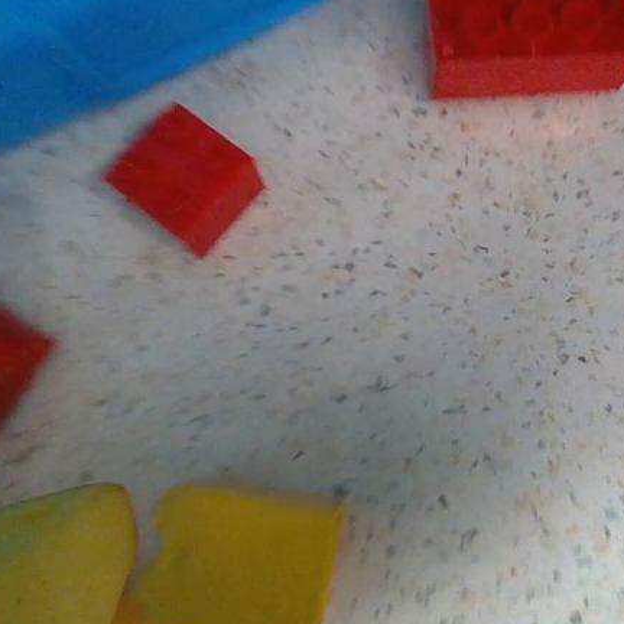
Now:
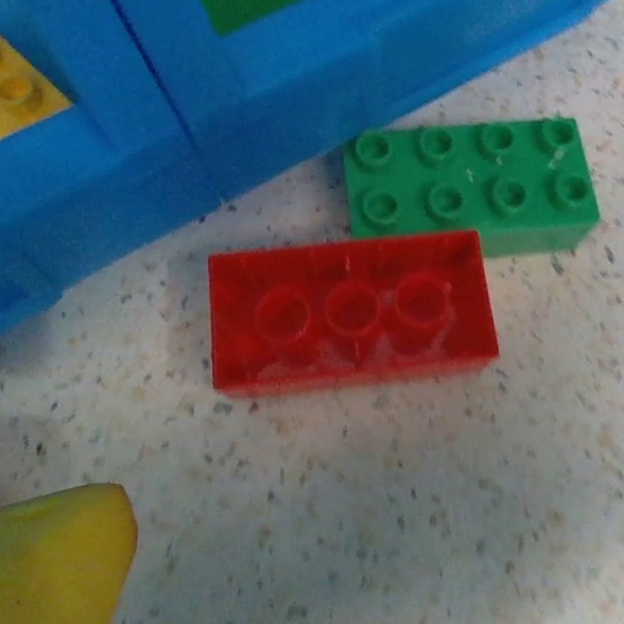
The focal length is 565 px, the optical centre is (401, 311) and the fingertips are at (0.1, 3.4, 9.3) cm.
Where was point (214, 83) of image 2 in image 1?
out of view
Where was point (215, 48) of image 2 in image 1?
out of view
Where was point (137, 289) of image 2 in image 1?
[351, 28]
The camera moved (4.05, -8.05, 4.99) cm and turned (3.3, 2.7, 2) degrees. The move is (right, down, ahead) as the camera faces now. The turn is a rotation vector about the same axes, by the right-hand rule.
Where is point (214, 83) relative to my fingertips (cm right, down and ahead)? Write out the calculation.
Match in image 1: out of view, so can't triangulate
Depth by eye ≈ 10.1 cm
Right of the camera = (x - centre x) × depth / focal length = (214 - 401) × 10.1 / 565 = -3.3 cm
Down from the camera = (y - centre y) × depth / focal length = (83 - 311) × 10.1 / 565 = -4.1 cm
From the fingertips = (right, down, depth) - fingertips = (-3.3, -4.1, 10.1) - (0.1, 3.4, 9.3) = (-3.4, -7.5, 0.8) cm
Between the fingers? no
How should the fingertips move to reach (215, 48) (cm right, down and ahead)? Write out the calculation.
Match in image 1: out of view, so can't triangulate
Depth by eye ≈ 9.9 cm
Right of the camera = (x - centre x) × depth / focal length = (215 - 401) × 9.9 / 565 = -3.3 cm
Down from the camera = (y - centre y) × depth / focal length = (48 - 311) × 9.9 / 565 = -4.6 cm
From the fingertips = (right, down, depth) - fingertips = (-3.3, -4.6, 9.9) - (0.1, 3.4, 9.3) = (-3.4, -8.0, 0.6) cm
Between the fingers? no
